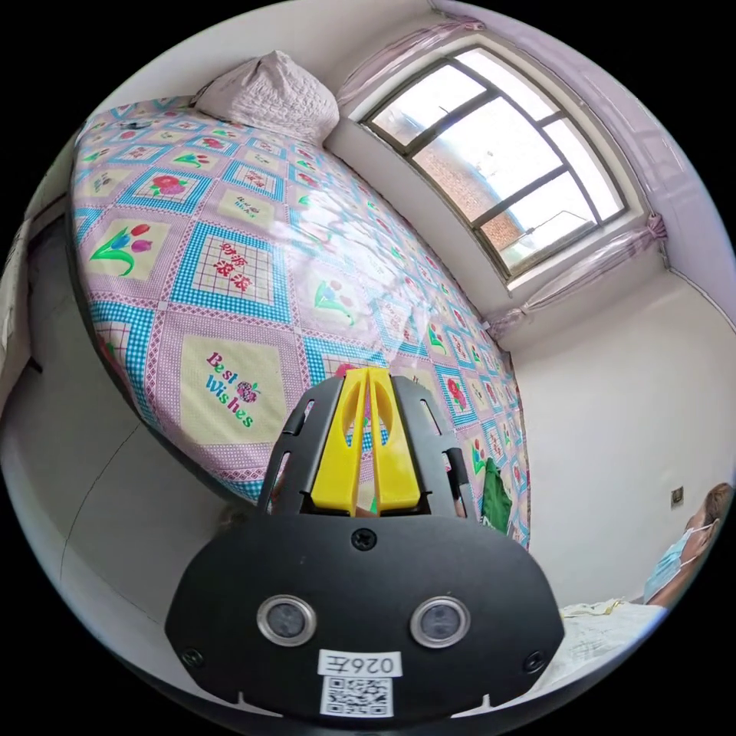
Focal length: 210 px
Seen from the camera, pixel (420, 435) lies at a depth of 83 mm.
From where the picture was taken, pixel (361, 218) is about 959 mm away.
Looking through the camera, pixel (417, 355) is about 738 mm away.
